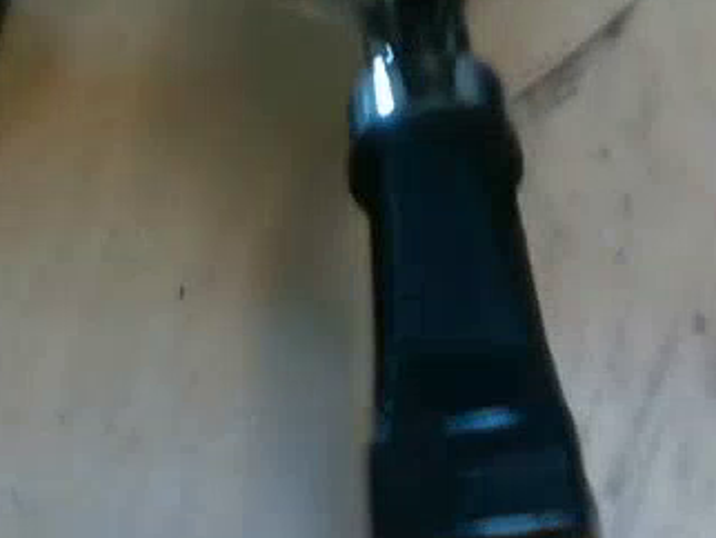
Input: Camera-to-counter at 118,359 range, in millimetres?
Output: 326
Input: What depth would a depth sensor at the camera report for point 563,370, in millimetres?
Output: 318
Input: what's the real distance the counter at 118,359 to point 170,519
[millimetres]
Output: 44
Input: Give me the range from the camera to point 414,376. [millimetres]
Output: 168
